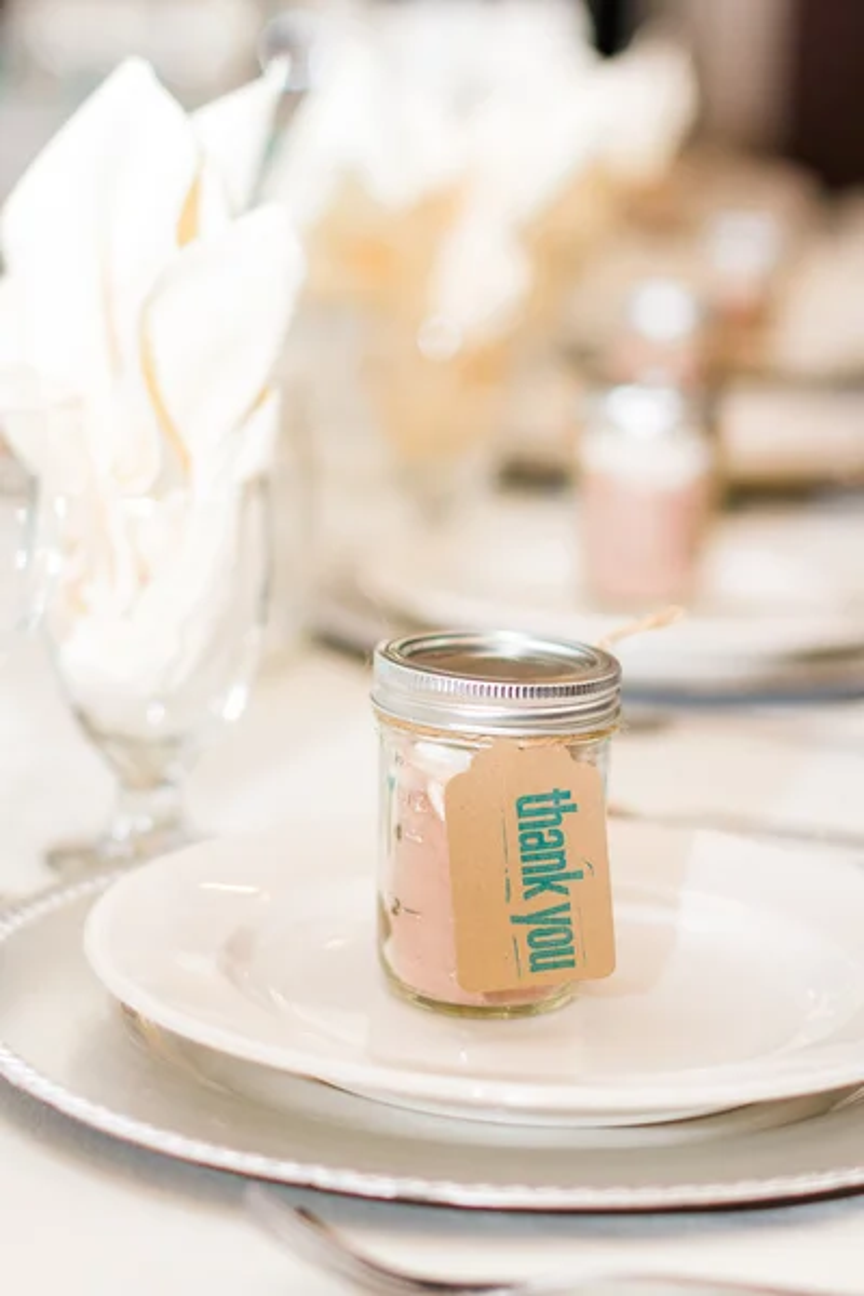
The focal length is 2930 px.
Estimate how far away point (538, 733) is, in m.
0.822
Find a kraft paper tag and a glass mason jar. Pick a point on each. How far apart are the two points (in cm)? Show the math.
Kraft paper tag: pixel (530, 869), depth ≈ 82.6 cm
Glass mason jar: pixel (469, 811), depth ≈ 82.1 cm
Difference across the image ≈ 2.4 cm
Depth difference = 82.6 - 82.1 = 0.5 cm
Distance = √(difference across the image² + depth difference²) = √(2.4² + 0.5²) = 2.5 cm
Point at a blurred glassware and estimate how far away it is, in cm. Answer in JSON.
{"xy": [156, 640], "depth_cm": 101.1}
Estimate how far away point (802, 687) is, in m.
1.293
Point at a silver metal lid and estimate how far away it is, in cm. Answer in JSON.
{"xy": [497, 683], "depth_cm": 81.8}
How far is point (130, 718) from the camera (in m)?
1.032
